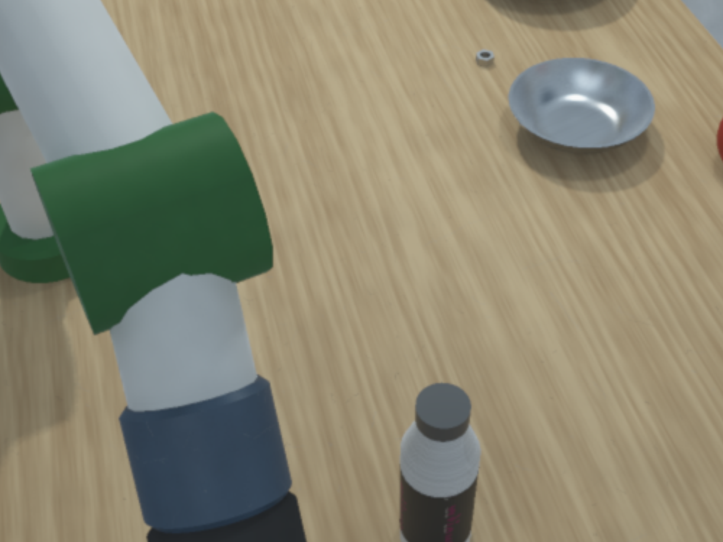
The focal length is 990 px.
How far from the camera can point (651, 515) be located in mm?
638

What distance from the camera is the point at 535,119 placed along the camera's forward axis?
0.906 metres

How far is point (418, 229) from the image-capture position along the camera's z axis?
82.2 cm

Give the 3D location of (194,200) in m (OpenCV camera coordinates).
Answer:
(-0.061, -0.026, 0.366)

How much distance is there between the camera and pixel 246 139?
906 mm

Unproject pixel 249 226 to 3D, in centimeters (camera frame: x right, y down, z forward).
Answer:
(-4.2, -1.7, 37.5)

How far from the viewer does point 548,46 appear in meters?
0.992

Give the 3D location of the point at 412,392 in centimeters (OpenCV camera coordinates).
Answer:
(3.7, 8.8, 70.9)

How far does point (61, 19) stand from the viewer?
40.5 centimetres

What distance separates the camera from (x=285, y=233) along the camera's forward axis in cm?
82.2

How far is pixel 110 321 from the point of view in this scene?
1.230 ft

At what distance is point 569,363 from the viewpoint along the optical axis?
2.373ft
